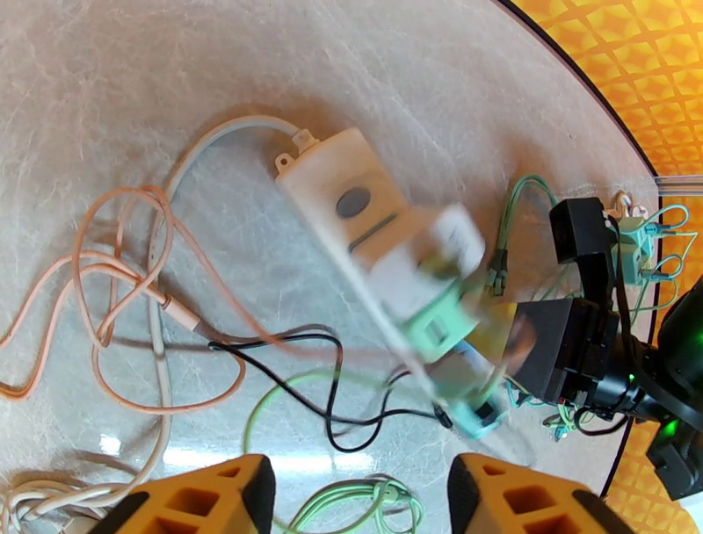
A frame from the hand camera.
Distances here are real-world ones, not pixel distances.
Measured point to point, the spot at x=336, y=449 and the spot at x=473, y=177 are 23 centimetres apart.
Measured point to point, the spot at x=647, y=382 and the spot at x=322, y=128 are 28 centimetres apart.
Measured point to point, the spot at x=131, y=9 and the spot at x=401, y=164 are 22 centimetres apart.
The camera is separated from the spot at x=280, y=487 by 22 centimetres.
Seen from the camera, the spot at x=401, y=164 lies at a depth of 25 centimetres.
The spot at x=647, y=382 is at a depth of 18 centimetres.
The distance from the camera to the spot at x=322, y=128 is 22 centimetres.
